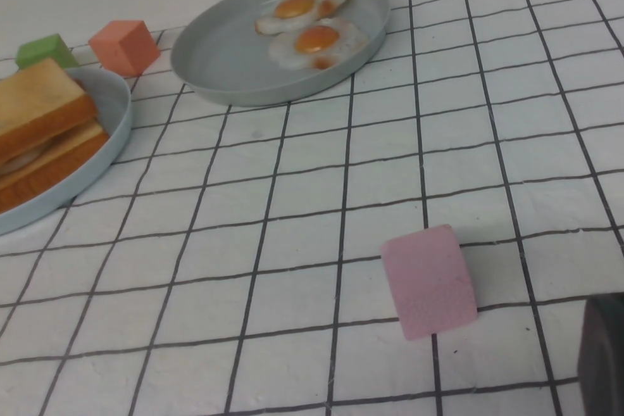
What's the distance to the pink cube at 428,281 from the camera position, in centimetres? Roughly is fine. Approximately 25 cm.
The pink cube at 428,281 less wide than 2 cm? No.
